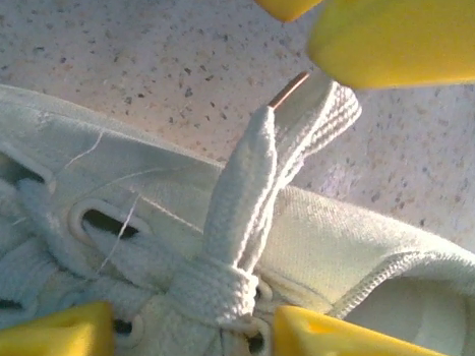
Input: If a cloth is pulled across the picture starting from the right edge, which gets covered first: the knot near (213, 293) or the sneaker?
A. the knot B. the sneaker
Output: A
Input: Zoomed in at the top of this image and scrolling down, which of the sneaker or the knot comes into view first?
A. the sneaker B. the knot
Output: A
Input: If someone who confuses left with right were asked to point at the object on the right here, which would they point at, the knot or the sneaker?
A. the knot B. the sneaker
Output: B
